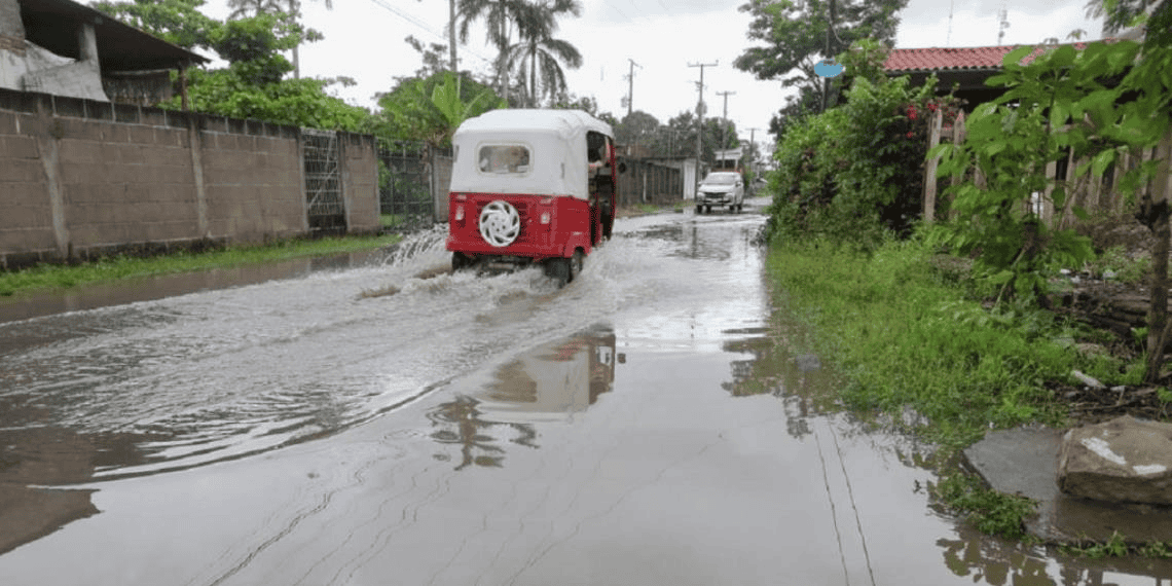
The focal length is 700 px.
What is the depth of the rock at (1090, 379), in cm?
442.2
